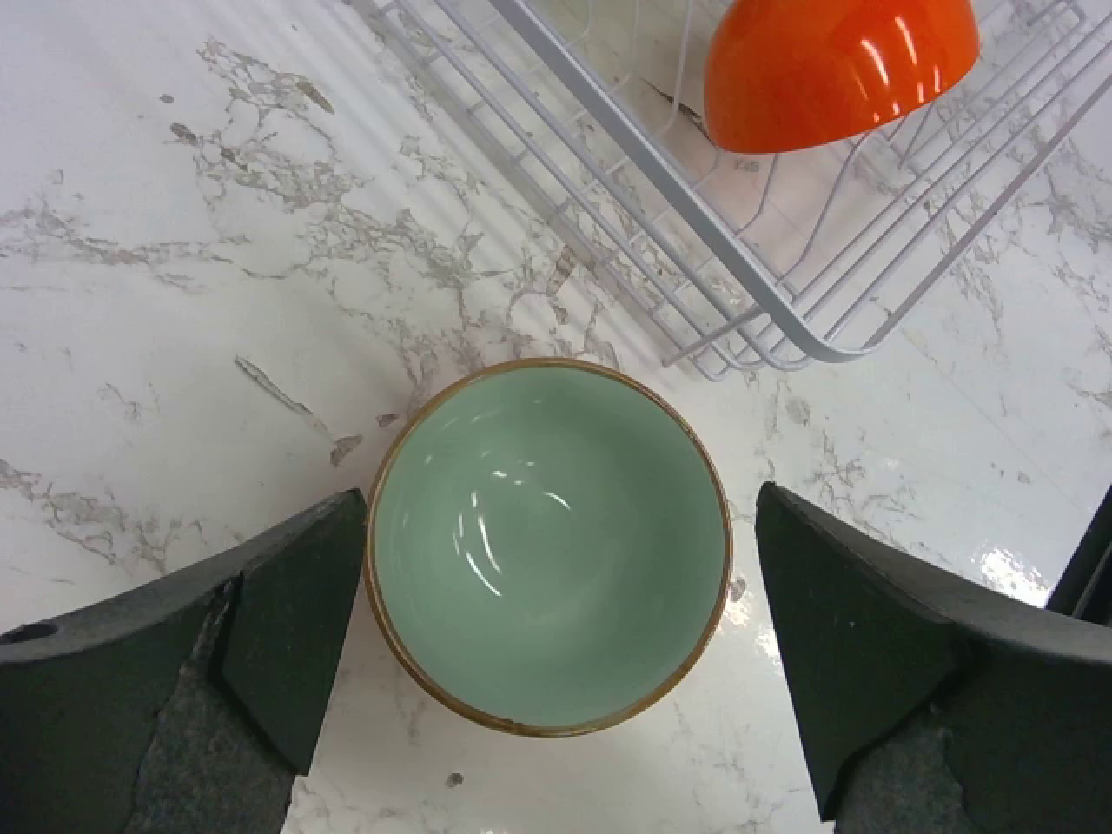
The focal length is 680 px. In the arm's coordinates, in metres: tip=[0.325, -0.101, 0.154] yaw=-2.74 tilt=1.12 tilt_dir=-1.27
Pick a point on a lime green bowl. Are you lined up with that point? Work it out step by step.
Lime green bowl: pixel (549, 539)
Where the gripper would land if it went straight down: (503, 536)
Offset right in the picture ≈ 0.018 m
Offset up in the picture ≈ -0.001 m
Picture right, in the arm's axes = (cos(yaw), sin(yaw)) = (cos(-2.74), sin(-2.74)) = (-0.920, -0.391)
Picture up, in the arm's axes = (-sin(yaw), cos(yaw)) = (0.391, -0.920)
Move = offset right · picture right + offset up · picture up = 0.018 · (-0.920, -0.391) + (-0.001) · (0.391, -0.920) = (-0.017, -0.006) m
Target = tip + move = (0.325, -0.101) + (-0.017, -0.006) = (0.308, -0.107) m
Length of the move = √((-0.017)² + (-0.006)²) = 0.018 m
Lined up (within 0.02 m)? 0.018 < 0.02, so yes
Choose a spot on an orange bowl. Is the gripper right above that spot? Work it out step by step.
Orange bowl: pixel (805, 73)
Where the gripper would land if it went straight down: (503, 536)
Offset right in the picture ≈ 0.104 m
Offset up in the picture ≈ 0.169 m
Picture right, in the arm's axes = (cos(yaw), sin(yaw)) = (cos(-2.74), sin(-2.74)) = (-0.920, -0.391)
Picture up, in the arm's axes = (-sin(yaw), cos(yaw)) = (0.391, -0.920)
Move = offset right · picture right + offset up · picture up = 0.104 · (-0.920, -0.391) + 0.169 · (0.391, -0.920) = (-0.030, -0.196) m
Target = tip + move = (0.325, -0.101) + (-0.030, -0.196) = (0.295, -0.297) m
Length of the move = √((-0.030)² + (-0.196)²) = 0.198 m
Lined up (within 0.02 m)? 0.198 ≥ 0.02, so no
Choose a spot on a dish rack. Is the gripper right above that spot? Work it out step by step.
Dish rack: pixel (782, 261)
Where the gripper would land if it went straight down: (503, 536)
Offset right in the picture ≈ 0.147 m
Offset up in the picture ≈ 0.143 m
Picture right, in the arm's axes = (cos(yaw), sin(yaw)) = (cos(-2.74), sin(-2.74)) = (-0.920, -0.391)
Picture up, in the arm's axes = (-sin(yaw), cos(yaw)) = (0.391, -0.920)
Move = offset right · picture right + offset up · picture up = 0.147 · (-0.920, -0.391) + 0.143 · (0.391, -0.920) = (-0.079, -0.189) m
Target = tip + move = (0.325, -0.101) + (-0.079, -0.189) = (0.246, -0.290) m
Length of the move = √((-0.079)² + (-0.189)²) = 0.205 m
Lined up (within 0.02 m)? 0.205 ≥ 0.02, so no
